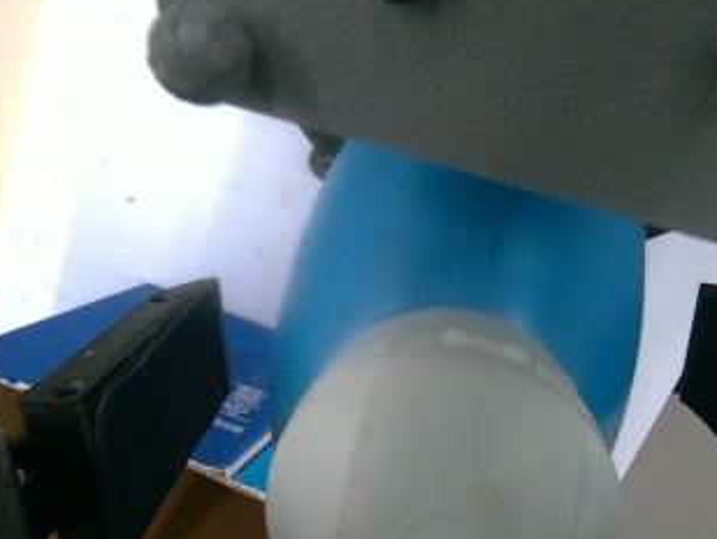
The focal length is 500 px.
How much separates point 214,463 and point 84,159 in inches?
10.27

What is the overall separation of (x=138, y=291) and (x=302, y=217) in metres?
0.13

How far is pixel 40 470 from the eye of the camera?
6.3cm

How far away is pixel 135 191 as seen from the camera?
14.84 inches

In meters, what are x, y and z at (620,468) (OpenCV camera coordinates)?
(0.196, 0.148, 0.359)

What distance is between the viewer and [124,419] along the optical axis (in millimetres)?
70

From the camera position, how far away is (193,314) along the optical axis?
0.09 meters

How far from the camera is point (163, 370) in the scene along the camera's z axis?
8.0cm

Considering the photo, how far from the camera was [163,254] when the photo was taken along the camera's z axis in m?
0.38

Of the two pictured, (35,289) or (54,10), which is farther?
(35,289)

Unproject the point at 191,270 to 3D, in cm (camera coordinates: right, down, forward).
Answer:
(-12.3, 0.1, 38.4)

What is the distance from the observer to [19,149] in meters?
0.39

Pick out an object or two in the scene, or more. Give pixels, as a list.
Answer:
- white cap (444, 449)

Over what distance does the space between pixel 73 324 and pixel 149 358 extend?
260 millimetres

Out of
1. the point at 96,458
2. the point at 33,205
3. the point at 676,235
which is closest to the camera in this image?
the point at 96,458

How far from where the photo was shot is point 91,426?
0.06 metres

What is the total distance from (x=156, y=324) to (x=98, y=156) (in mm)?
343

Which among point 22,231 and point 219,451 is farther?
point 22,231
